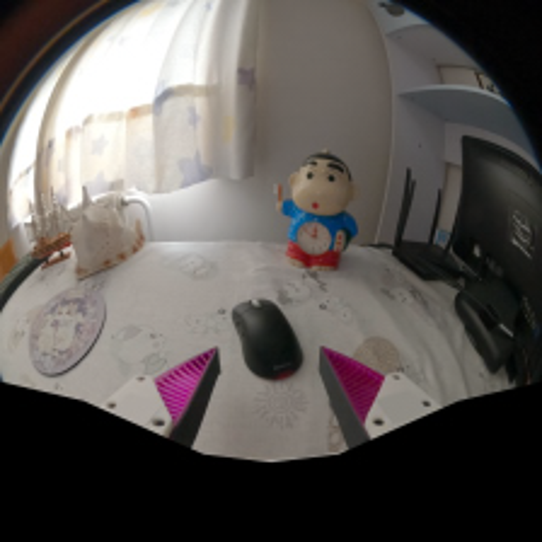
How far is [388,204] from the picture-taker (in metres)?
0.65

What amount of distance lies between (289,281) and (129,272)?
323 mm

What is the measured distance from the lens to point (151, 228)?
0.67 metres

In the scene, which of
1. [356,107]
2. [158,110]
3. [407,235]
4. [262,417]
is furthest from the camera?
[407,235]

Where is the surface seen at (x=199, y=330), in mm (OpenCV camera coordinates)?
(-96, 81, 266)

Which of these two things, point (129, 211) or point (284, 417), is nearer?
point (284, 417)

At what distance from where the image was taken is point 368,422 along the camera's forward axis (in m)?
0.06

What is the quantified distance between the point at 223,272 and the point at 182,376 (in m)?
0.29

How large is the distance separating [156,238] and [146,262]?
1.321 feet

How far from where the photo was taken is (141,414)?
0.06m

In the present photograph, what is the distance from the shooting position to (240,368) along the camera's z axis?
222mm

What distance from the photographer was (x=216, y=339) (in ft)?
0.84

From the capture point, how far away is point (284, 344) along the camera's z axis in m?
0.23

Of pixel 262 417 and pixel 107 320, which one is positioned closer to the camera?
pixel 262 417

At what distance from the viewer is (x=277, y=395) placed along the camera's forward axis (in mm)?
195

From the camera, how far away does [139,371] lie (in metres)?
0.19

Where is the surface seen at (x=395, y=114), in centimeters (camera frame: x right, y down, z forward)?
(42.4, -52.8, 46.7)

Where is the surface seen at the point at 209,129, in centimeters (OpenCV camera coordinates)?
(-19.2, -43.4, 52.8)

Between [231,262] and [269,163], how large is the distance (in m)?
0.39

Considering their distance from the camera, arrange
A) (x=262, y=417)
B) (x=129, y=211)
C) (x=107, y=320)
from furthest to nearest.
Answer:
(x=129, y=211)
(x=107, y=320)
(x=262, y=417)

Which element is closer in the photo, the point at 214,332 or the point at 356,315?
the point at 214,332

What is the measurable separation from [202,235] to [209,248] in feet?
1.02

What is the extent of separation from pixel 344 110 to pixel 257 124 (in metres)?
0.29
